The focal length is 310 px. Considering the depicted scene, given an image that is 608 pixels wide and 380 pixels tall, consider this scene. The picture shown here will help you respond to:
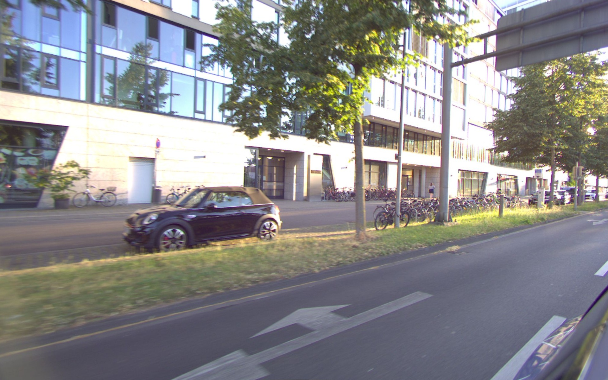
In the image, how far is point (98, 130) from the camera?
15493 mm

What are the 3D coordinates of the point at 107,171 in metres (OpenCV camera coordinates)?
(-9.65, -0.74, 15.80)

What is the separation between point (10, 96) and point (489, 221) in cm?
2052

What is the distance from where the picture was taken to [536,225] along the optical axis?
13.1m

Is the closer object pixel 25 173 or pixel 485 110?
pixel 25 173

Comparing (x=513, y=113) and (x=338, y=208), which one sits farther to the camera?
(x=513, y=113)

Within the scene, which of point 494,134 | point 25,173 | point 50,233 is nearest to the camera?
point 50,233

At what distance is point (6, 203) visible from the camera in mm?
13561

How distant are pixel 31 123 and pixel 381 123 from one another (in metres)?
26.1

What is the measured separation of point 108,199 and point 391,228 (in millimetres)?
13500

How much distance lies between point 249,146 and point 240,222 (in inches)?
543

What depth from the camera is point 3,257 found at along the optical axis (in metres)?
6.25

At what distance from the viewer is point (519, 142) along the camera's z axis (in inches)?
888

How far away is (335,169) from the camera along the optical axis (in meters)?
26.2

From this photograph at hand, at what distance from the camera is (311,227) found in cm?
1130

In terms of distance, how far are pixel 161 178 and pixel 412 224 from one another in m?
13.3

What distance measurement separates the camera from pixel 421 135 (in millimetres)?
37802

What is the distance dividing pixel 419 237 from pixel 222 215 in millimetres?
5082

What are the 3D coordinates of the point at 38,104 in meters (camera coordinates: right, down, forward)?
(-11.66, -3.51, 14.03)

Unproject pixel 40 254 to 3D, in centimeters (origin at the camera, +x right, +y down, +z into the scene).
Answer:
(-540, 136, 653)

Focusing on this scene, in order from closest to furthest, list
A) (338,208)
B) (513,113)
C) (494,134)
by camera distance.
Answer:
(338,208) → (513,113) → (494,134)

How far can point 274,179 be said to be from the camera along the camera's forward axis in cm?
2720
